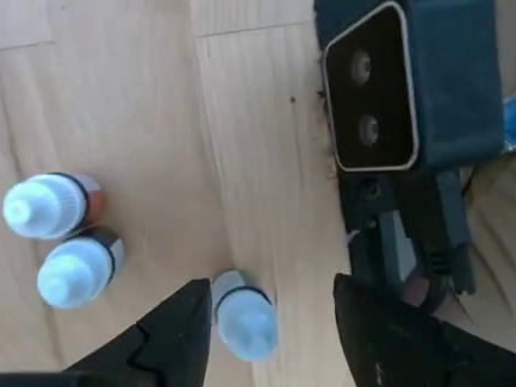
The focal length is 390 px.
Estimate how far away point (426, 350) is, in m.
0.07
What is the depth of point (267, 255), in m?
0.15
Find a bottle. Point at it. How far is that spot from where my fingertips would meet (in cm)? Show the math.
Where the fingertips would meet: pixel (270, 286), depth: about 11.0 cm
Bottle: pixel (55, 201), depth: about 9.6 cm
Forward = object depth - fingertip depth = 9.6 - 11.0 = -1.4 cm
Right of the fingertips: about -5.5 cm
Down from the fingertips: about -2.3 cm
Distance = sqrt(forward^2 + right^2 + down^2) = sqrt((-1.4)^2 + (-5.5)^2 + (-2.3)^2) = 6.1 cm
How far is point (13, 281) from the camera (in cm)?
13.5
